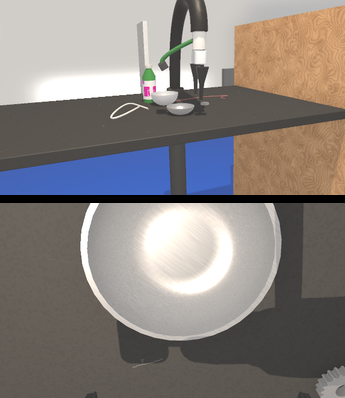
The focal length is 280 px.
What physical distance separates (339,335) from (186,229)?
0.129 m

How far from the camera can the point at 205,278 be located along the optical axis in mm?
161

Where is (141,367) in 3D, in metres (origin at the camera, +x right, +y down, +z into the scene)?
(-0.022, 0.048, 0.198)

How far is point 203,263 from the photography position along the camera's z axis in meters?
0.157

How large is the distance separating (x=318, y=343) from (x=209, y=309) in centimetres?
8.8

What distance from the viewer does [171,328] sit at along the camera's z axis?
0.158 m

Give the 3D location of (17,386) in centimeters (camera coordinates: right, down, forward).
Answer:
(-11.4, 6.3, 20.6)

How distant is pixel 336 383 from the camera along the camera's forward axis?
19.6 centimetres

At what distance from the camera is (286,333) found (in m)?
0.185

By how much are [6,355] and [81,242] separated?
0.379 feet

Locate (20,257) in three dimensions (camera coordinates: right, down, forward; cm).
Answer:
(-8.6, -2.4, 15.9)

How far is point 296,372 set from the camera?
0.202 meters

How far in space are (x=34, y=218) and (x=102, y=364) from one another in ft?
0.338

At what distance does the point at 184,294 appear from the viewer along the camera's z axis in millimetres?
165

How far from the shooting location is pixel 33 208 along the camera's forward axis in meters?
0.146

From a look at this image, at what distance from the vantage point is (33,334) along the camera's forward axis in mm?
184

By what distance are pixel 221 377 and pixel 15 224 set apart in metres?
0.163
